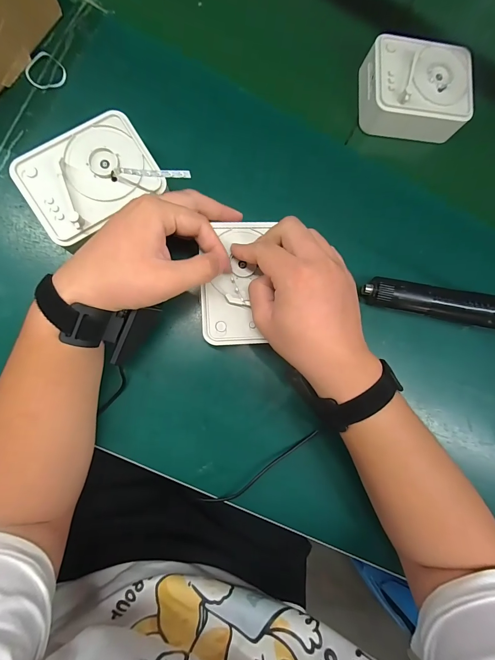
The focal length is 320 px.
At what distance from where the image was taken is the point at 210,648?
0.293 m

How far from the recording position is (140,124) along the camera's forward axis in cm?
35.5

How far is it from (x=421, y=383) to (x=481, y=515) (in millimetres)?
142

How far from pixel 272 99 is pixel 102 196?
0.236 meters

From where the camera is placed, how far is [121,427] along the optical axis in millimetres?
344

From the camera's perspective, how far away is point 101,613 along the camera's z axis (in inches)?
12.91

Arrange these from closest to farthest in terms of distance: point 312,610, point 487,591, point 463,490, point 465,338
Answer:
point 487,591 < point 463,490 < point 465,338 < point 312,610

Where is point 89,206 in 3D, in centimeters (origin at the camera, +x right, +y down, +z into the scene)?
(-15.5, -12.1, 31.0)

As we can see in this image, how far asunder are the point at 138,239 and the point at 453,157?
1.447 feet

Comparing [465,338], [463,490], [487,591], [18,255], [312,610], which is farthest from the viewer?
[312,610]

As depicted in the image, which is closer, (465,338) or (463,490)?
(463,490)

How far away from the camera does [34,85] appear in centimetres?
34.4

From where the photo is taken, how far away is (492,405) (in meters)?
0.406

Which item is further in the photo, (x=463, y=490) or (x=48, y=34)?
(x=48, y=34)

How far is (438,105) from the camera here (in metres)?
0.378

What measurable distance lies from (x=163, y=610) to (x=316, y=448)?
0.759ft

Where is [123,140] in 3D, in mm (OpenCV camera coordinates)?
(-122, -187, 312)

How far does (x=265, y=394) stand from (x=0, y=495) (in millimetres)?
255

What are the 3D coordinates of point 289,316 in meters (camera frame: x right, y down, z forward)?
(0.034, -0.011, 0.256)

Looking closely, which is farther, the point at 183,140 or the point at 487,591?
the point at 183,140

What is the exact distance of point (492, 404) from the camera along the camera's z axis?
15.99 inches

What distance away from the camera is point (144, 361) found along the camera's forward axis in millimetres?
349

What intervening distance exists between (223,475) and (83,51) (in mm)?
497
